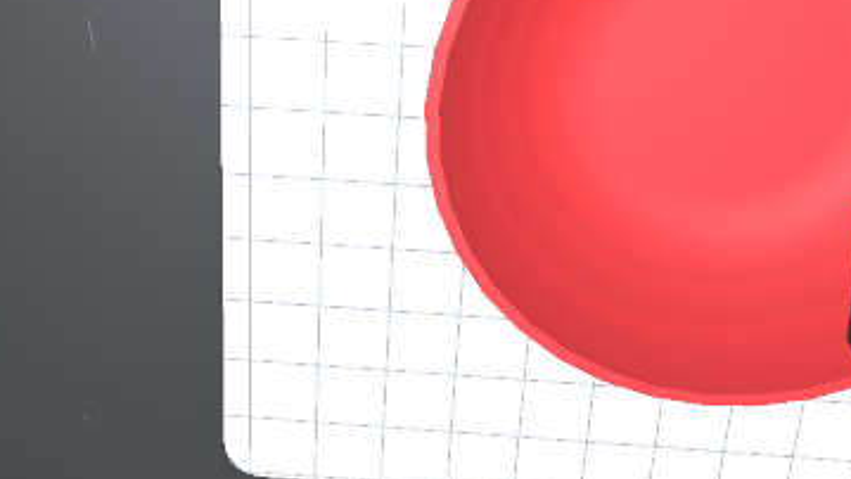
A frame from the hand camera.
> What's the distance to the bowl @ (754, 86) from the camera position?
~27.1 cm.
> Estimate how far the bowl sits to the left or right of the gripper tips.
8.0 cm right.
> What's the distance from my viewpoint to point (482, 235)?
~26.4 cm.
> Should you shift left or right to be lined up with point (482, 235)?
Right.
